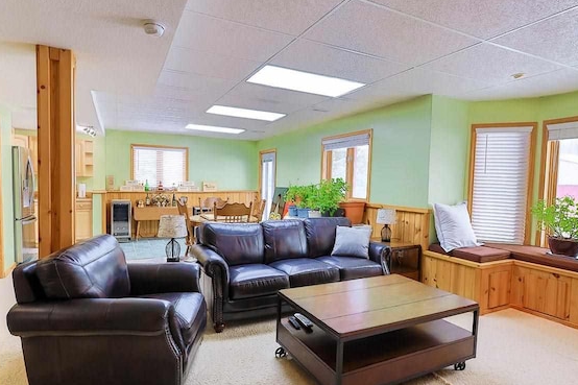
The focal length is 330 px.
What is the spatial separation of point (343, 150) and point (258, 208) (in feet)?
5.79

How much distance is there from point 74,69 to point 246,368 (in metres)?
2.55

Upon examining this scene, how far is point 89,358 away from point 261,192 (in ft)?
22.0

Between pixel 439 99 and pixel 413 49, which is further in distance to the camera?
pixel 439 99

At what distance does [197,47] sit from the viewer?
2682 mm

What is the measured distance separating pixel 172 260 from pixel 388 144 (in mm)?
3115

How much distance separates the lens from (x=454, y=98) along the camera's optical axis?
409 cm

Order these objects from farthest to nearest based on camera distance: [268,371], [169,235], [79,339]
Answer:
[169,235]
[268,371]
[79,339]

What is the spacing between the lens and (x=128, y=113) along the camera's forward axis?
527 cm

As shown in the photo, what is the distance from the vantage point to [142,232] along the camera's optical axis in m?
7.02

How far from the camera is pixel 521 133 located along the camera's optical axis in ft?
13.2

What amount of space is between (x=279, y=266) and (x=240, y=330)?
0.74 meters

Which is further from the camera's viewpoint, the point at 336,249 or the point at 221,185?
the point at 221,185

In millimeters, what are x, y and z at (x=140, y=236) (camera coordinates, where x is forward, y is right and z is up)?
(6980, -3236, -955)

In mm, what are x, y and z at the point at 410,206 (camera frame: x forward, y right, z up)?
(4201, 1515, -174)

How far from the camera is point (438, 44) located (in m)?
2.59

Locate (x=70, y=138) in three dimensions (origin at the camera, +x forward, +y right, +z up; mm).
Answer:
(2357, -1610, 398)

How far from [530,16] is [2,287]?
18.0ft

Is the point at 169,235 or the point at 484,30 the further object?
the point at 169,235

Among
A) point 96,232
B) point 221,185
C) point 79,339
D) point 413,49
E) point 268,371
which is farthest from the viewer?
point 221,185

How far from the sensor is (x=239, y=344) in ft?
8.36

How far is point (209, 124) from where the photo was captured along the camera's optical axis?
6187 mm

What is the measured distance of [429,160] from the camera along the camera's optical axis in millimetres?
3965
